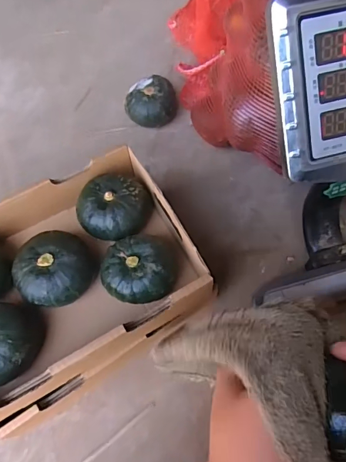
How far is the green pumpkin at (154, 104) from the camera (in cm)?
73.3
